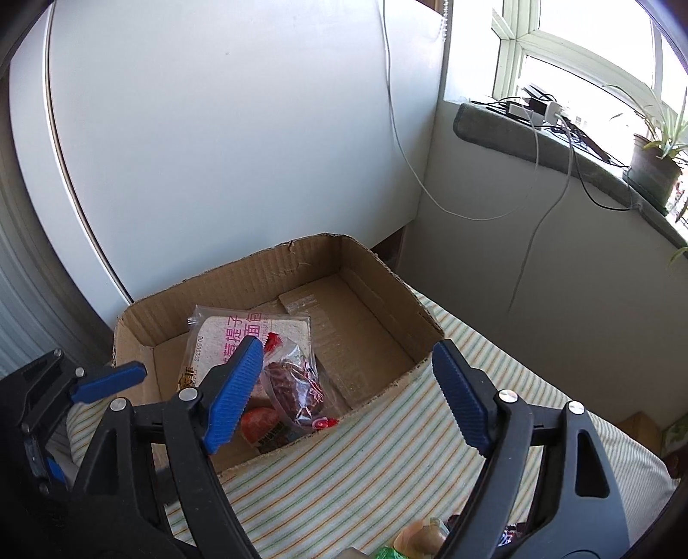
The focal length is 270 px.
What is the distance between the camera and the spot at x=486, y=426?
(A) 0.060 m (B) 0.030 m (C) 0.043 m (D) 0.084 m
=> A
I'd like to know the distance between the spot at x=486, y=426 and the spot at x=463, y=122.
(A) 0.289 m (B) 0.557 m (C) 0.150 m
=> B
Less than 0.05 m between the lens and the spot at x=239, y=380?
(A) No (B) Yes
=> A
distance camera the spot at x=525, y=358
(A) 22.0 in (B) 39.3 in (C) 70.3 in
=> A
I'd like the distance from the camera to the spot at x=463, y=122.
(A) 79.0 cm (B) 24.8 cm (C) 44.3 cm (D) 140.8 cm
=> C
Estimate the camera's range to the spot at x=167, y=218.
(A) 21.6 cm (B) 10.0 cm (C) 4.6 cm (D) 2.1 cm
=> A
